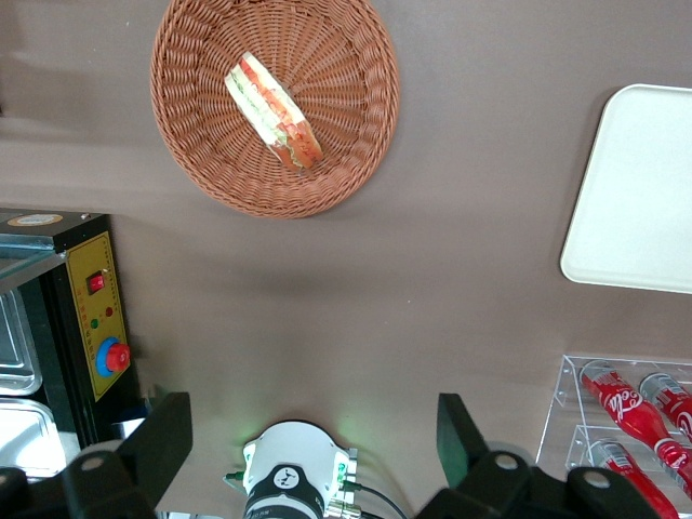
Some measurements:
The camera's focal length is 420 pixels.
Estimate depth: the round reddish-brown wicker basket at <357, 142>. 54.0cm.
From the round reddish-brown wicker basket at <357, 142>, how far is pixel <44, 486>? 49.3cm.
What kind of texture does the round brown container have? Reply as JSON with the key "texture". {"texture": "woven"}
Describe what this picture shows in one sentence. A grey tabletop seen from above holds a wicker basket with a wrapped sandwich in it, a white tray, a clear container of red bottles, and a black machine with a yellow control panel, with dark gripper parts at the bottom edge.
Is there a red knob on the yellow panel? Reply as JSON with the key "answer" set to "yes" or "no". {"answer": "yes"}
